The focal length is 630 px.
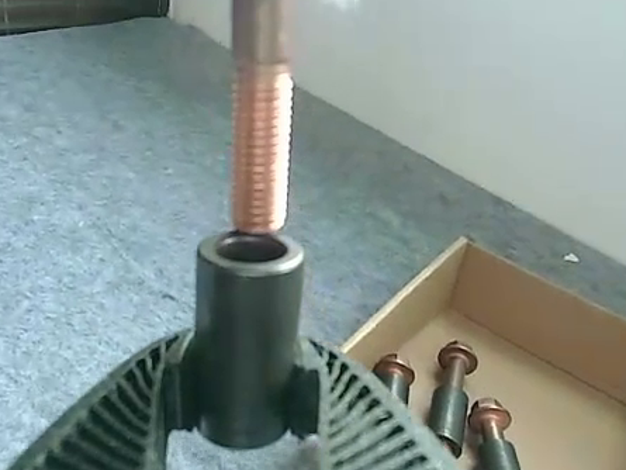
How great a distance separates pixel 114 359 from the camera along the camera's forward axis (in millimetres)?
321

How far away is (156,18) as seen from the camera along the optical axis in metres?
0.774

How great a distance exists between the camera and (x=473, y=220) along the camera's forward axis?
499mm

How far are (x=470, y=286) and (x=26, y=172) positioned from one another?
1.032ft

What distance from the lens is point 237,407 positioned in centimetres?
10.7

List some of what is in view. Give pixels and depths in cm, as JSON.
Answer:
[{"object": "black cylindrical sleeve", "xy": [249, 307], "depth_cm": 10.0}]

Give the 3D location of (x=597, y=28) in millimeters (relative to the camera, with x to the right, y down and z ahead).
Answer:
(193, -140, 440)

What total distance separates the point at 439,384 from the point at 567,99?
0.247 m

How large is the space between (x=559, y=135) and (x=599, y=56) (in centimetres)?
6.3

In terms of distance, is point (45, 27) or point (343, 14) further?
point (45, 27)

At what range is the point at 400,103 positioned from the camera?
57.5cm

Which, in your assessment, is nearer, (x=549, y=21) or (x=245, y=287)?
(x=245, y=287)

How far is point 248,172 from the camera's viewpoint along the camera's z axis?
0.111m

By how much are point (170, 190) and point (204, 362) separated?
367 mm

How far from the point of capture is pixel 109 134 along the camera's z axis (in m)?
0.513

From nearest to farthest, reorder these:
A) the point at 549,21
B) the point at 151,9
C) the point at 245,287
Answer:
the point at 245,287
the point at 549,21
the point at 151,9

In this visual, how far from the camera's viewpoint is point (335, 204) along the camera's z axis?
0.484 m

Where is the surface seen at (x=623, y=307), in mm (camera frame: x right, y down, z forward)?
(206, 48, 434)
